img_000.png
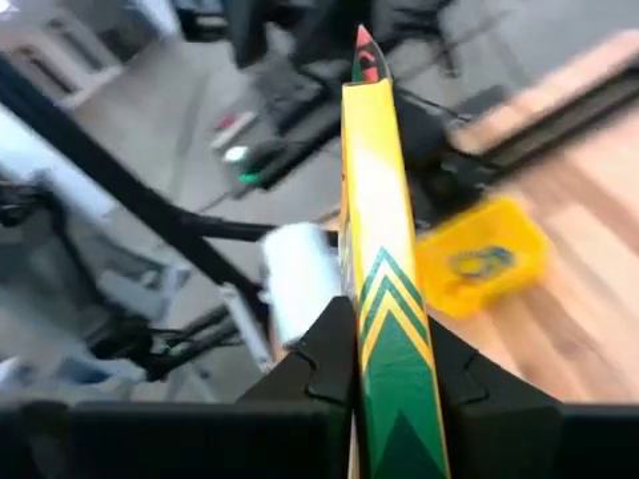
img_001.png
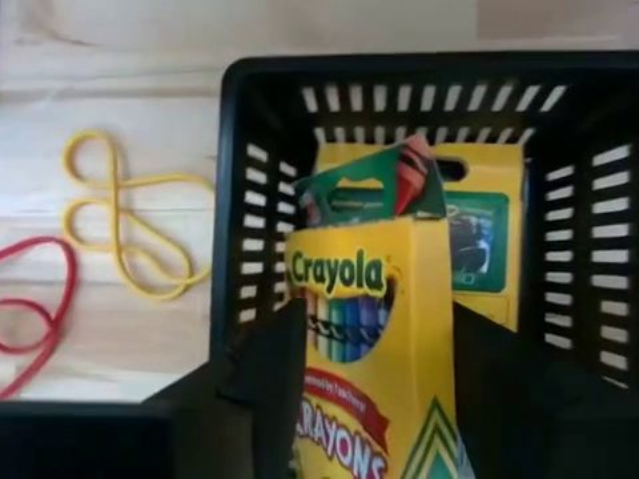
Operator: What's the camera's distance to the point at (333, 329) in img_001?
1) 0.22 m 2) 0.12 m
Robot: 2
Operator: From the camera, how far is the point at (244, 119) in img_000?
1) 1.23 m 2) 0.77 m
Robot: 1
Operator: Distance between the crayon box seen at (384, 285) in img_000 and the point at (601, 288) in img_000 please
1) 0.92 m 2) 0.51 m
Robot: 2
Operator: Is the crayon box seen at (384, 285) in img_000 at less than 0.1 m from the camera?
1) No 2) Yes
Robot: 2
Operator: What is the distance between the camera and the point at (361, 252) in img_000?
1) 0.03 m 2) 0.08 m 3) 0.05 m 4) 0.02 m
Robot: 2
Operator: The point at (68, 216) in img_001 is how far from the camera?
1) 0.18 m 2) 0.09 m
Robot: 1
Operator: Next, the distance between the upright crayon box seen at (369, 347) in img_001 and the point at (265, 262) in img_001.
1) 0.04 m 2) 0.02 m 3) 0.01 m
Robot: 1
